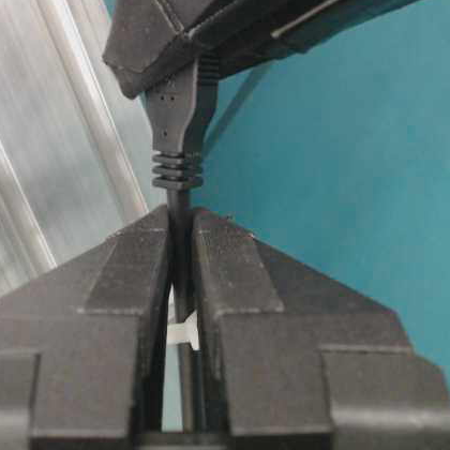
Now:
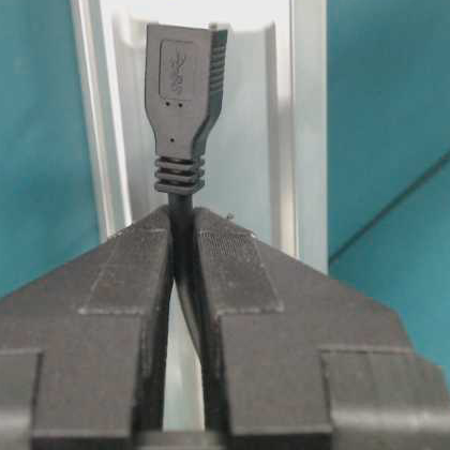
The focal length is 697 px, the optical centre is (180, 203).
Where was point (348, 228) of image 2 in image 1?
hidden
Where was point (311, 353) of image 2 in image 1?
on the gripper
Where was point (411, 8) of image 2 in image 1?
out of view
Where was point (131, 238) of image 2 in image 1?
on the gripper
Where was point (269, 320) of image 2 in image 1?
on the gripper
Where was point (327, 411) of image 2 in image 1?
on the gripper
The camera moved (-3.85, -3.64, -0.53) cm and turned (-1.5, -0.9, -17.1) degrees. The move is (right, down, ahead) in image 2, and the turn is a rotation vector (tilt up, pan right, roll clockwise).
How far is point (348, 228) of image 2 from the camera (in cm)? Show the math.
In image 1: hidden, so can't triangulate
Estimated depth ≈ 23.7 cm
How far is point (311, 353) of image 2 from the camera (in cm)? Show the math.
In image 1: it moves with the camera, so can't triangulate
Estimated depth ≈ 7.7 cm
